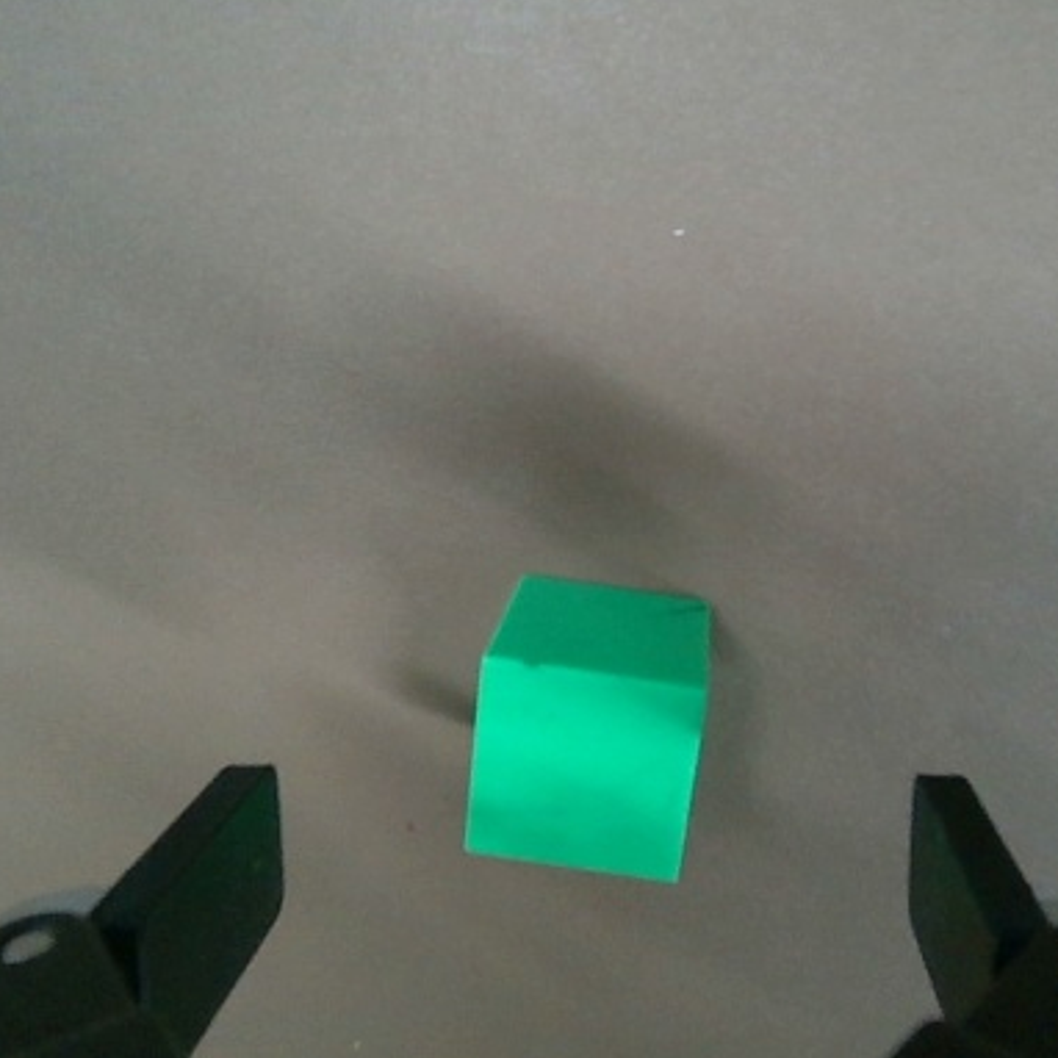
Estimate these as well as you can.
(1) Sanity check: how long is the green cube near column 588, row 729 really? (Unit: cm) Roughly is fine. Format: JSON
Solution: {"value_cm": 5}
